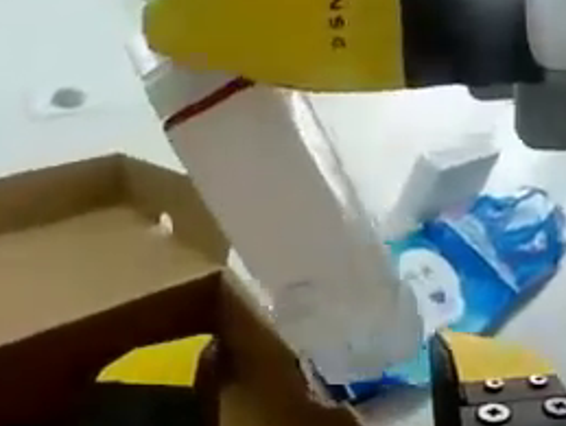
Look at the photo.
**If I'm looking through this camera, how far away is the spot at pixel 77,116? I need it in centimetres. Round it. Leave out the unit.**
43

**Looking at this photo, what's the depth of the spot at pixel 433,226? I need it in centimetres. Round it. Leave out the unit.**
38

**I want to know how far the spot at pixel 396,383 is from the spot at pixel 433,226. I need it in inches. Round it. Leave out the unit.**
6

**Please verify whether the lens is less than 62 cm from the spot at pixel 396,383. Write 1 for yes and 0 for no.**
1

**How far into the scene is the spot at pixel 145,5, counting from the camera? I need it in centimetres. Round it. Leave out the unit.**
8

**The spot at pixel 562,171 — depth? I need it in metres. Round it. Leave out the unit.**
0.60

